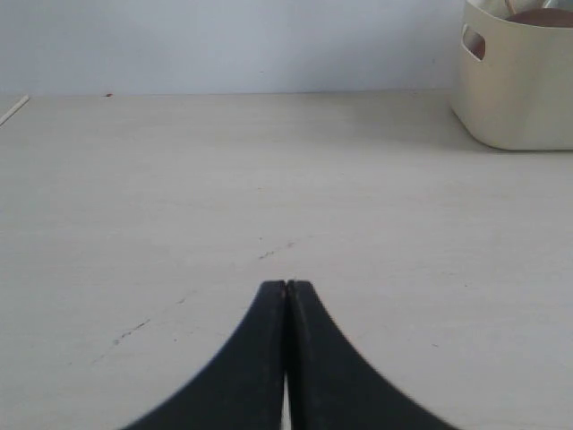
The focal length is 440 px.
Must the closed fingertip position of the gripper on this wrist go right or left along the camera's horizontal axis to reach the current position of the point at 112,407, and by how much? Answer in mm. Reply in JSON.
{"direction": "left", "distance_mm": 108}

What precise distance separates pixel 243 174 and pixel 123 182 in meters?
0.130

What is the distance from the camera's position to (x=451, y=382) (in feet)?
0.929

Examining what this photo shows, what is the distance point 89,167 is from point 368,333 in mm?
365

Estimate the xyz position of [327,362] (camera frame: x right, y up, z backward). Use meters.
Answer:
(0.007, -0.029, -0.077)

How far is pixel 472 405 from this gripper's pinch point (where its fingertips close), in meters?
0.211

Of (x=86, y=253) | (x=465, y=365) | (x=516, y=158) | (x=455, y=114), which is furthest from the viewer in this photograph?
(x=455, y=114)

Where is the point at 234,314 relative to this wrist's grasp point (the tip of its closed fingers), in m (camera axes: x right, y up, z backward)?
(-0.040, -0.058, -0.211)

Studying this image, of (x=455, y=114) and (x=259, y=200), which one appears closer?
(x=259, y=200)

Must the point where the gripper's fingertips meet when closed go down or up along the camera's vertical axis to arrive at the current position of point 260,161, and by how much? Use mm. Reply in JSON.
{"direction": "up", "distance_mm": 70}

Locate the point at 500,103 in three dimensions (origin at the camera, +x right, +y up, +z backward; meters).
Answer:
(0.236, 0.100, -0.487)

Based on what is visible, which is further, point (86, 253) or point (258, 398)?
point (86, 253)

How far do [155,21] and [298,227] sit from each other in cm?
38.3

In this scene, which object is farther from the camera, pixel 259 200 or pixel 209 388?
pixel 259 200

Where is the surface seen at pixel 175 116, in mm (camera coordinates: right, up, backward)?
(-151, 108, -612)

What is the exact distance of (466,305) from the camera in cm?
33.4

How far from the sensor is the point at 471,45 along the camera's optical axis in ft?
1.715

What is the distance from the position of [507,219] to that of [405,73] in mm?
315

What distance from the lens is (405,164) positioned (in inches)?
19.60

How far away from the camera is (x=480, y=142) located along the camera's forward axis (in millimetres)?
533

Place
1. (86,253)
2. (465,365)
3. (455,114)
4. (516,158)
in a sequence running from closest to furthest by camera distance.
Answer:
(465,365) → (86,253) → (516,158) → (455,114)

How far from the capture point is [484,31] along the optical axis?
48.0 cm

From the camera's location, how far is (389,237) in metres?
0.397

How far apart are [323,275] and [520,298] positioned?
149 mm

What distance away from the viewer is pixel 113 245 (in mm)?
397

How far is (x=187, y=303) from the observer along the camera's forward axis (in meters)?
0.341

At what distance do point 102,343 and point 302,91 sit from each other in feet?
1.538
